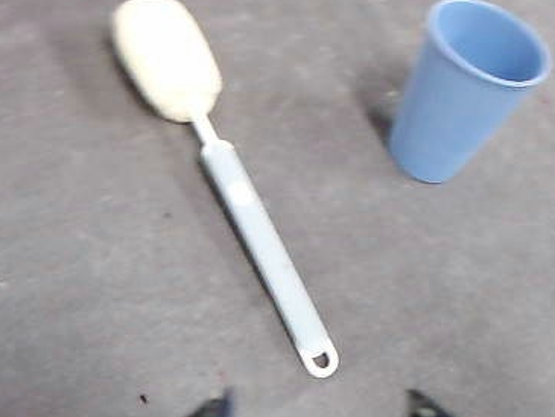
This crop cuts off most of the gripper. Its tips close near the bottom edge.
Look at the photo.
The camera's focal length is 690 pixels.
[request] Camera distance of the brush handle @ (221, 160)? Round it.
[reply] roughly 42 cm
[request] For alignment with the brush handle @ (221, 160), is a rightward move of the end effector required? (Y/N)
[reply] N
